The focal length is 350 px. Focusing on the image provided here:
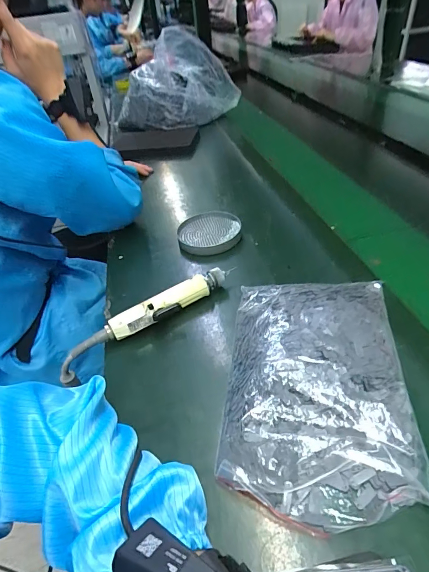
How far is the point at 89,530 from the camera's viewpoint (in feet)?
0.72

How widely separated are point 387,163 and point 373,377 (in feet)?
2.89

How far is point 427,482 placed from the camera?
28.9 cm

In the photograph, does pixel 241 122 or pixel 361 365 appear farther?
pixel 241 122

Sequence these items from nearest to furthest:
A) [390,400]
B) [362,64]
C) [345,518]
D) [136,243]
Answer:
[345,518]
[390,400]
[136,243]
[362,64]

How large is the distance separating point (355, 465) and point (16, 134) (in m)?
0.53

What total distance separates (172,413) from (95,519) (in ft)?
0.54

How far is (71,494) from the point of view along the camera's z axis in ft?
0.77

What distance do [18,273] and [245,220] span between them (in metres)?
0.41

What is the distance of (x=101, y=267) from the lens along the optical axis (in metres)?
0.82

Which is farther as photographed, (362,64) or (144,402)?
(362,64)

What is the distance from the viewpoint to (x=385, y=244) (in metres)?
0.58

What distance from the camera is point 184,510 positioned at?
243mm

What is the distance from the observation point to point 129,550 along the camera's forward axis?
0.20m

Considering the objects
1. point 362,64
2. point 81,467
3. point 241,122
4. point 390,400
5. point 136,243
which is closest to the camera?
point 81,467

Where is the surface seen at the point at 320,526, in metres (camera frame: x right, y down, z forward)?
(0.086, 0.196, 0.283)

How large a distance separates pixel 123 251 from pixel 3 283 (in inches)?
7.90

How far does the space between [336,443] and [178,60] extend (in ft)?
4.05

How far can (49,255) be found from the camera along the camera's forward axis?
0.65 metres

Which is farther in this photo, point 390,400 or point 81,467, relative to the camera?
point 390,400

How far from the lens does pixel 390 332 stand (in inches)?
15.85

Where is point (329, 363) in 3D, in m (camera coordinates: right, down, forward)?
(0.120, 0.081, 0.363)

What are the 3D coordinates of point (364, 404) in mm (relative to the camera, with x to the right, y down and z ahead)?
(142, 112, 329)
